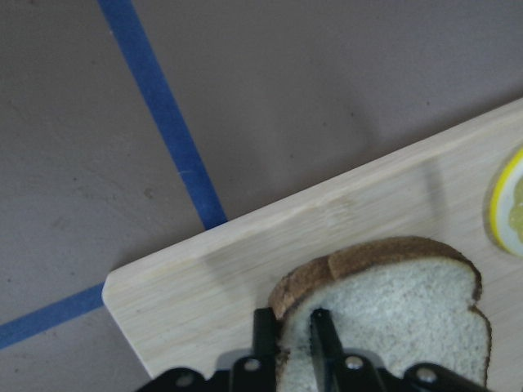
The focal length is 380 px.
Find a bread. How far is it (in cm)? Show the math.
Position in the image: (400, 296)
Opposite edges: (276, 317), (477, 309)
Size in the image = sqrt((477 - 276)^2 + (317 - 309)^2) = 201 px
Actual size ≈ 8.3 cm
Distance = focal length * actual size / size in the image = 380 * 8.3 / 201 = 15.7 cm
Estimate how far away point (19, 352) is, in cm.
15.5
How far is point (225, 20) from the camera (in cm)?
13.2
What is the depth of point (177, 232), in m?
0.152
